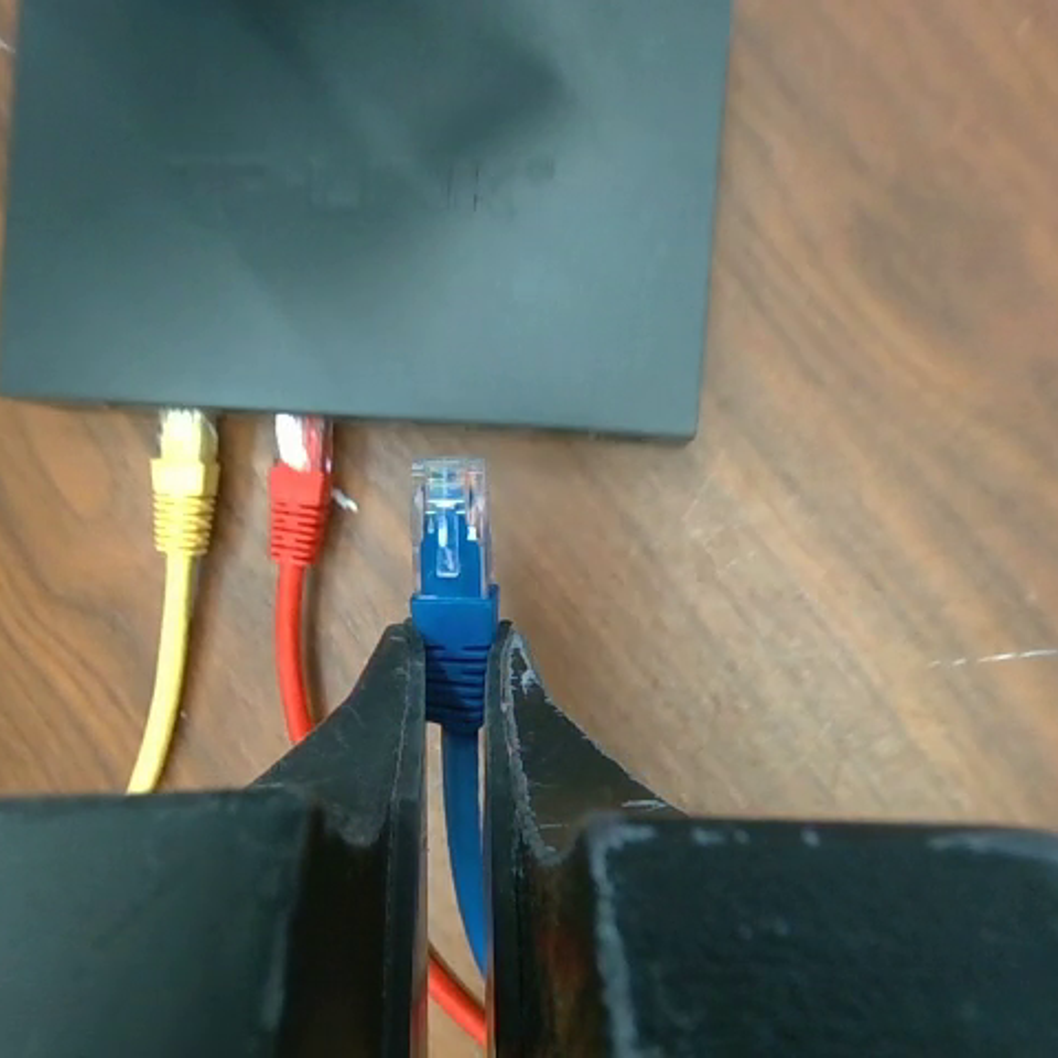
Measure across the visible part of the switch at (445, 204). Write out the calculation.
Physical size ≈ 15.8 cm
Opposite edges: (7, 177), (716, 221)
Apparent size = √((716 − 7)² + (221 − 177)²) = 710 px
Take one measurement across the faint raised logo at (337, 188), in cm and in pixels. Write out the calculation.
Physical size ≈ 7.9 cm
Opposite edges: (181, 188), (541, 188)
Apparent size = 541 − 181 = 360 px
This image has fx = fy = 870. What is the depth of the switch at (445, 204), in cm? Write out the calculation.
Depth = focal length × physical size / apparent size = 870 × 15.8 / 710 = 19.4 cm
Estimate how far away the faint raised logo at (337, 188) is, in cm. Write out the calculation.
Depth = focal length × physical size / apparent size = 870 × 7.9 / 360 = 19.1 cm
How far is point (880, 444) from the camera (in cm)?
19.3
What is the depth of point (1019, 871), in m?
0.033
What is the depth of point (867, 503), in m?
0.194
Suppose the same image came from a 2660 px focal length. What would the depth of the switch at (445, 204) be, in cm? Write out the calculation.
Depth = focal length × physical size / apparent size = 2660 × 15.8 / 710 = 59.2 cm
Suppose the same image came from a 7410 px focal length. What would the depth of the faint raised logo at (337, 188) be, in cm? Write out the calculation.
Depth = focal length × physical size / apparent size = 7410 × 7.9 / 360 = 162.6 cm
